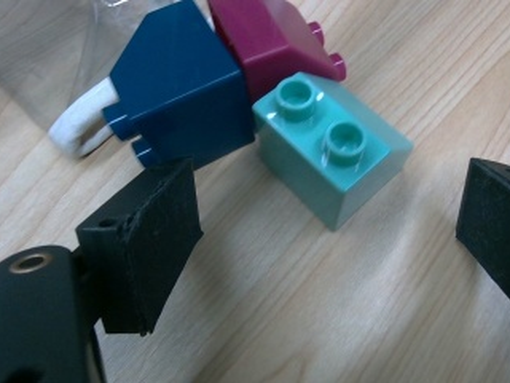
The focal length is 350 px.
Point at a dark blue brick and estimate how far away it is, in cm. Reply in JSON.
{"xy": [182, 91], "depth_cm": 8.2}
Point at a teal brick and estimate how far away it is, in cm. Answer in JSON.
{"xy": [332, 150], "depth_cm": 7.3}
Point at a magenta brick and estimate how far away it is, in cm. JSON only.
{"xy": [268, 37], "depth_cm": 8.8}
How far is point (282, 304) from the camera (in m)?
0.09
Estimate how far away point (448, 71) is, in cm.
12.6
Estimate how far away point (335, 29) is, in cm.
13.3
